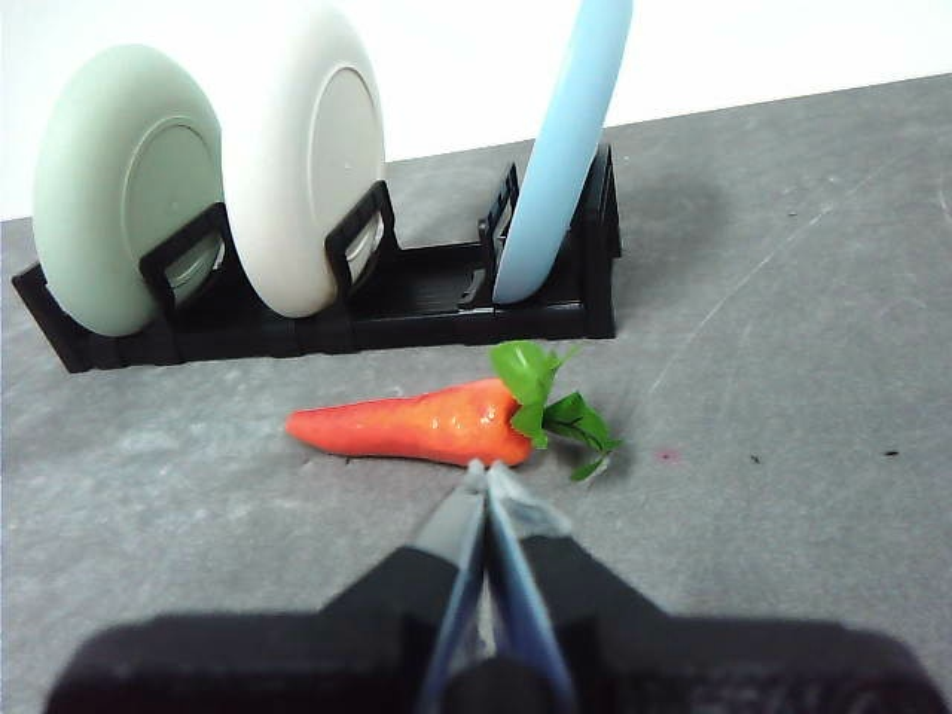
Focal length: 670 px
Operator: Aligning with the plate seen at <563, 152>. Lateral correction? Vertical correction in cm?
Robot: right: 3.5 centimeters, then up: 4.8 centimeters
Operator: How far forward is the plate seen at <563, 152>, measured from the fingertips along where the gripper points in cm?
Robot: 20.5 centimeters
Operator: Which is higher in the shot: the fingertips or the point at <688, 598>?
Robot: the fingertips
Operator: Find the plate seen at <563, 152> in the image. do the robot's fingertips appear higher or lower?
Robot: lower
